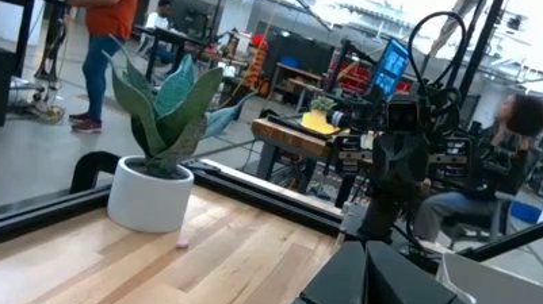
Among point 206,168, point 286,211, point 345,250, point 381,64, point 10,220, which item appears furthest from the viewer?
point 381,64

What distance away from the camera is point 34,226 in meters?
0.510

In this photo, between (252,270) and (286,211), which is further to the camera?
(286,211)

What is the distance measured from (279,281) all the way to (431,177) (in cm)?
25.4

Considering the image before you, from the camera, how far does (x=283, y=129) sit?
1860 millimetres

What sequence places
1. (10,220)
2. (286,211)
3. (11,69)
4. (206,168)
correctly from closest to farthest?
(10,220) → (286,211) → (206,168) → (11,69)

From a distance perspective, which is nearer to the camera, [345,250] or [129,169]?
[345,250]

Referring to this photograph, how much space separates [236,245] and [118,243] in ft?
0.516

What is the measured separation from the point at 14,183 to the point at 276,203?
2.354 m

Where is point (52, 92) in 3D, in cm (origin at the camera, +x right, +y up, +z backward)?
(-195.8, 52.6, -429.6)

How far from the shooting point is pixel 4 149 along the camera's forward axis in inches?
122.46

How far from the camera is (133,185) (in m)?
0.566

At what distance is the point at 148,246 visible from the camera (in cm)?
54.1

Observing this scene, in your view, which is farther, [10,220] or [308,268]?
[308,268]

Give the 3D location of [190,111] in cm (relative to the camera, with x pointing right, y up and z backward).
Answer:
(-9.3, 4.7, -53.7)

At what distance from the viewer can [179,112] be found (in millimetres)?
537

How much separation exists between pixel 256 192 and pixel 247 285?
1.115 ft

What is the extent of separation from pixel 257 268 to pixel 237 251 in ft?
0.141

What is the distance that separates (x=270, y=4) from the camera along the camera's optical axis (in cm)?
536.5

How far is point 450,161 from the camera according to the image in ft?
1.848

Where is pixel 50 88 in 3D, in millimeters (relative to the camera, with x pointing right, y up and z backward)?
(-1954, 558, -4265)

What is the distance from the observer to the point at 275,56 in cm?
524.6

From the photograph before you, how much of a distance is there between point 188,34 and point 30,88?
1.840 metres
